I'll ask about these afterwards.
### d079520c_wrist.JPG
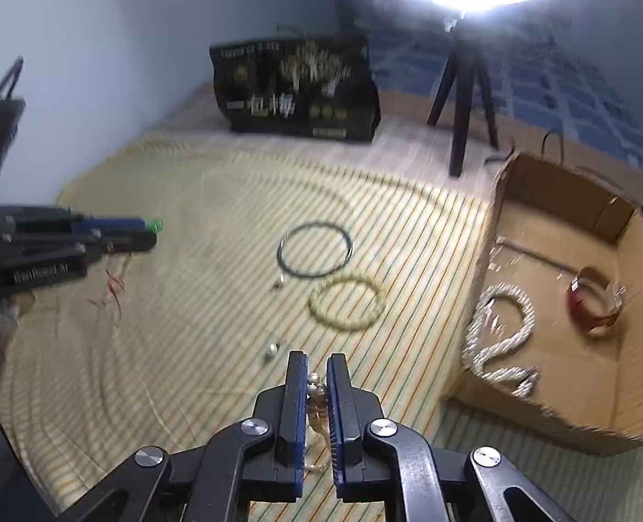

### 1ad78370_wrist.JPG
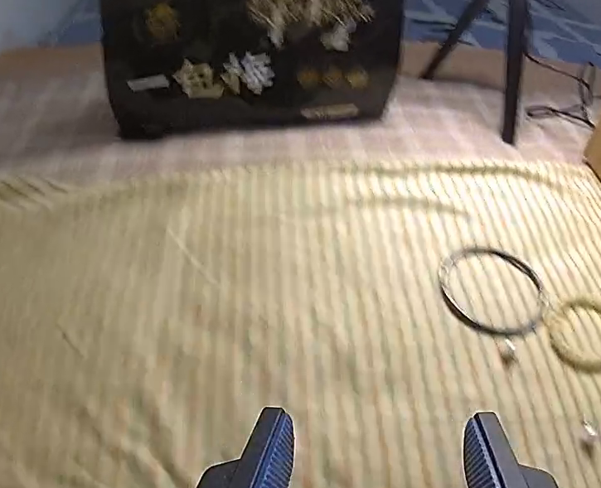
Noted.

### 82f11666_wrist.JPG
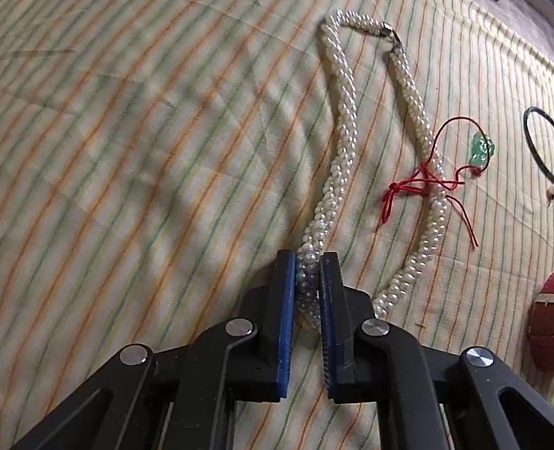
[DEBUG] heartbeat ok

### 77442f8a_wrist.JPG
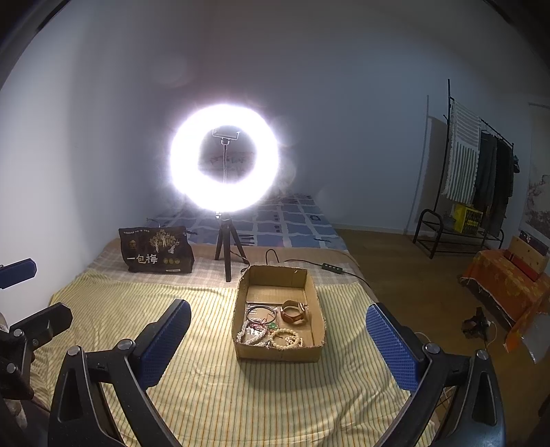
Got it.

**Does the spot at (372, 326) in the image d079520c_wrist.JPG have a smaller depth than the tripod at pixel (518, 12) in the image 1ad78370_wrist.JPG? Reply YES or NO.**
YES

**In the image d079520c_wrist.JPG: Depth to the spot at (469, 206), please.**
34.0 centimeters

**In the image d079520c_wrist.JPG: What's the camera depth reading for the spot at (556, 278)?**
26.6 centimeters

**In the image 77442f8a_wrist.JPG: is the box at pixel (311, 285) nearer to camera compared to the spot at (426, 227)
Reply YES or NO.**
YES

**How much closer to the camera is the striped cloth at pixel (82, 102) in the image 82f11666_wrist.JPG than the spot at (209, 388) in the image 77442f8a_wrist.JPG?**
17.5 centimeters

